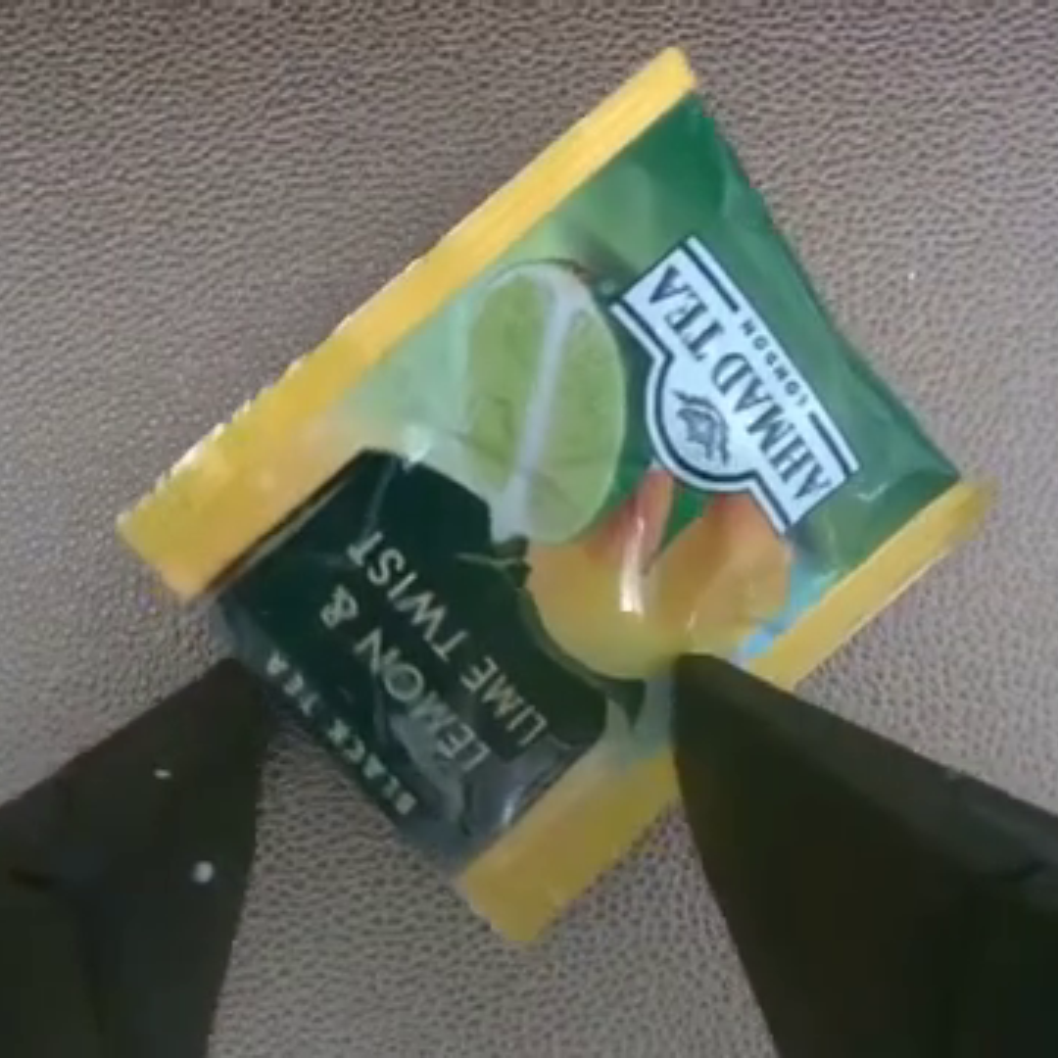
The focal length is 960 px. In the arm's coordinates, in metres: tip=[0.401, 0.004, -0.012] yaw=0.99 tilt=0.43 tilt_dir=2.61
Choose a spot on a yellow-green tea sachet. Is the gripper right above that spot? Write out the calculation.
Yellow-green tea sachet: at (583, 474)
Going straight down, the gripper lands at: (480, 697)
Error right in the image ~ 0.010 m
Error up in the image ~ 0.025 m
Image right, in the arm's axes = (cos(yaw), sin(yaw)) = (cos(0.99), sin(0.99)) = (0.549, 0.836)
Image up, in the arm's axes = (-sin(yaw), cos(yaw)) = (-0.836, 0.549)
Move = error right * image right + error up * image up = 0.010 * (0.549, 0.836) + 0.025 * (-0.836, 0.549) = (-0.015, 0.022) m
Goal = tip + move = (0.401, 0.004) + (-0.015, 0.022) = (0.386, 0.026) m
Distance to move = sqrt((-0.015)**2 + 0.022**2) = 0.027 m
Lined up (within 0.02 m)? 0.027 >= 0.02, so no
